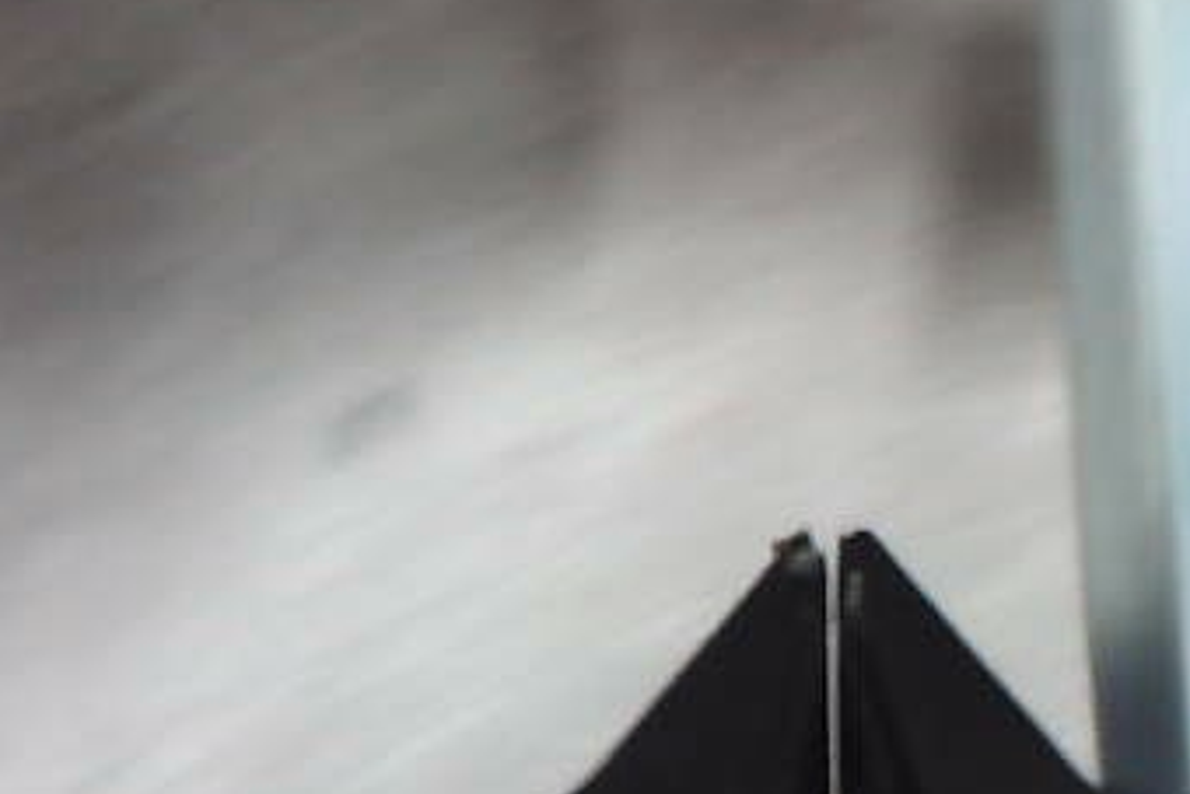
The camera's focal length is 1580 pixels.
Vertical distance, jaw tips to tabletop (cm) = 5.0
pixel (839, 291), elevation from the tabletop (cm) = 0.0
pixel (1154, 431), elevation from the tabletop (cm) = 5.5
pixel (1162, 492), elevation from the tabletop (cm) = 5.7
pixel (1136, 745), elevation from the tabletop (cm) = 6.2
